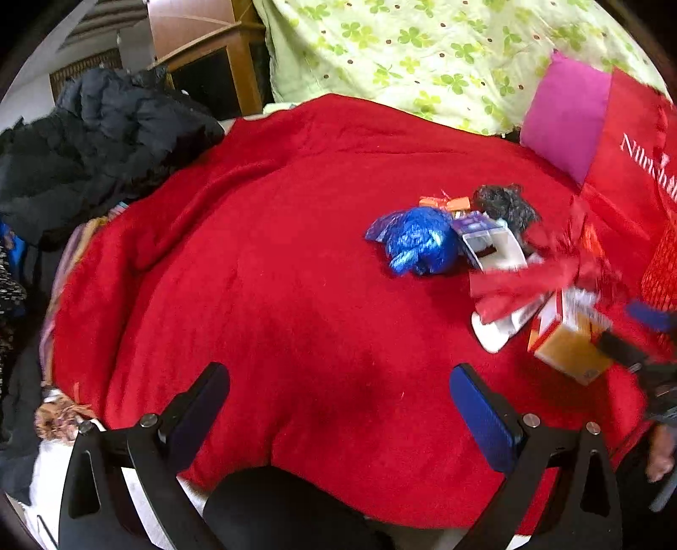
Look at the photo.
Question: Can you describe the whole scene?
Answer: A red blanket is spread out in front of the gripper, with a cluster of items including a crumpled blue foil bag on its right side. A dark puffy jacket lies to the left, and pale fabric with a green leafy pattern is at the back. A pink cushion and a red bag with white lettering are on the right.

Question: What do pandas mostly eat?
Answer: Pandas mostly eat bamboo.

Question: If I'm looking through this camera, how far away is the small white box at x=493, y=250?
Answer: ~18.6 cm.

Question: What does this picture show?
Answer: It shows a red blanket with a small pile of packets and wrappers on it, seen from behind a pair of black gripper fingers.

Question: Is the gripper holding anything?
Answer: No, it looks empty.

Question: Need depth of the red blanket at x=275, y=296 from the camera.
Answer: ~26.4 cm.

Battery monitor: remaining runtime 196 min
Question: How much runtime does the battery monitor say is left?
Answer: 196 min

